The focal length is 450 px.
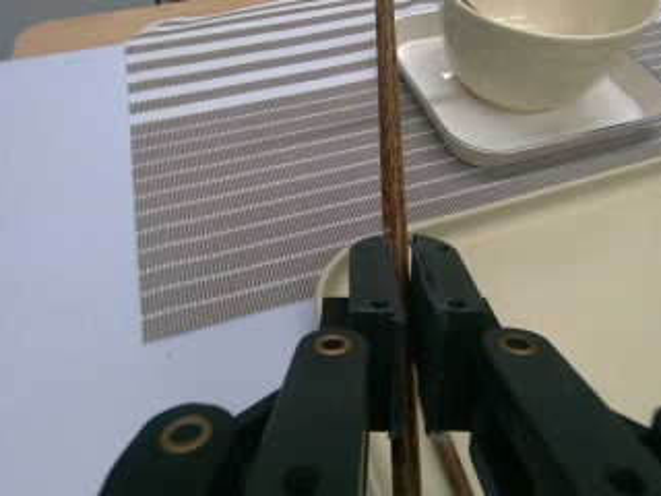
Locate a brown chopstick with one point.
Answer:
(389,133)

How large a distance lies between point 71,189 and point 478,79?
0.241 m

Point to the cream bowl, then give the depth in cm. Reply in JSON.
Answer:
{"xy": [544, 52], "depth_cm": 21.9}

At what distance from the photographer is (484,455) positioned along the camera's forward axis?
0.070 metres

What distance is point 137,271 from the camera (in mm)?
224

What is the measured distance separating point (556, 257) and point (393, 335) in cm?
17.0

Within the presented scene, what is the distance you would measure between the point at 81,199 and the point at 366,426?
0.246m

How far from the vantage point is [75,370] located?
19.6 cm

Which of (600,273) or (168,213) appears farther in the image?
(168,213)

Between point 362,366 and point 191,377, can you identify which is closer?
point 362,366

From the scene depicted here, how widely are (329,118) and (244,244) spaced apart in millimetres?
106

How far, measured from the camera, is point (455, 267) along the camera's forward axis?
9.1cm

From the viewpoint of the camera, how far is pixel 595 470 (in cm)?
4.7

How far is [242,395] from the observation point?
185mm

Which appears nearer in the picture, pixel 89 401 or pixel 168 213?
pixel 89 401

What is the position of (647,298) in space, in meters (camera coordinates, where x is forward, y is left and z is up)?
(0.200, -0.148, -0.024)

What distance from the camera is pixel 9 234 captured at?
0.242m

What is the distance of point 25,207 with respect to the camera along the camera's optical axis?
252mm

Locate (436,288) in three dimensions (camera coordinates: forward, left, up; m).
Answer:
(0.084, -0.020, -0.008)
